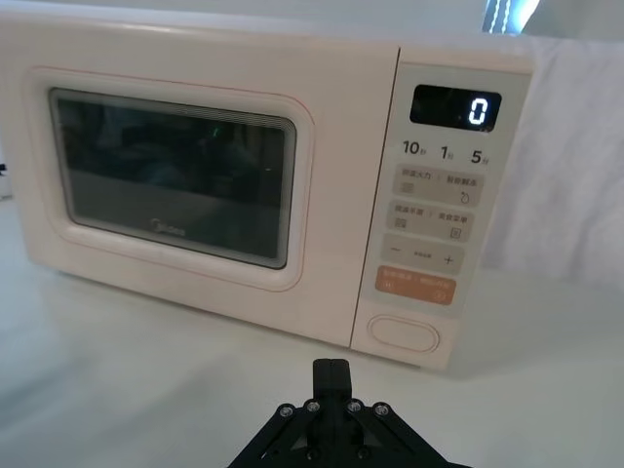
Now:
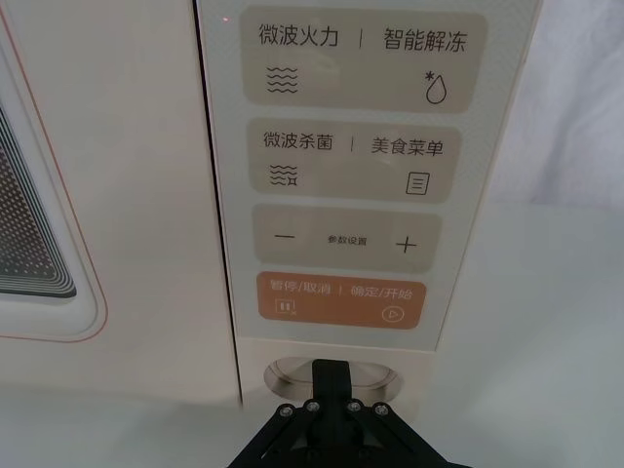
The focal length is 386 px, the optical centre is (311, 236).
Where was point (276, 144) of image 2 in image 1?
[399, 210]
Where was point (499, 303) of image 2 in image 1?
[510, 331]
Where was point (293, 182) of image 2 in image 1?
[404, 226]
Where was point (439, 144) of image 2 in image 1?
[465, 218]
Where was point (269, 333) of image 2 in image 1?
[376, 299]
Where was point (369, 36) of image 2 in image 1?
[441, 177]
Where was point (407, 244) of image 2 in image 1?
[449, 259]
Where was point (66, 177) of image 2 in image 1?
[307, 212]
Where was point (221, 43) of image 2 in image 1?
[388, 173]
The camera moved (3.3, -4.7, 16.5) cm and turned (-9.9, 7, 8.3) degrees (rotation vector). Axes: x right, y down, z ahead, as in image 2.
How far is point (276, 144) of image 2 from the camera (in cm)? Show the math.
In image 1: (399, 210)
Lens distortion: small
Without the rotation = (399, 210) rotated by (9.9, -7, -8.3) degrees = (343, 134)
Disparity in x = 343 - 276 = 67 px
Pixels from centre = 343 - 311 = 32 px
Depth = (focal length * move right - pixels from centre * move ahead) / disparity = (386 * 3.3 - 32 * 16.5) / 67 = (1273.8 - 528) / 67 = 745.8 / 67 = 11.1 cm
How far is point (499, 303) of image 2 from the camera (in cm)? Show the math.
In image 1: (510, 331)
Lens distortion: small
Without the rotation = (510, 331) rotated by (9.9, -7, -8.3) degrees = (456, 235)
Disparity in y = 235 - 303 = -68 px
Pixels from centre = 235 - 236 = -1 px
Depth = (focal length * move down - pixels from centre * move ahead) / disparity = (386 * (-4.7) - (-1) * 16.5) / (-68) = (-1814.2 - (-16.5)) / (-68) = -1797.7 / (-68) = 26.4 cm
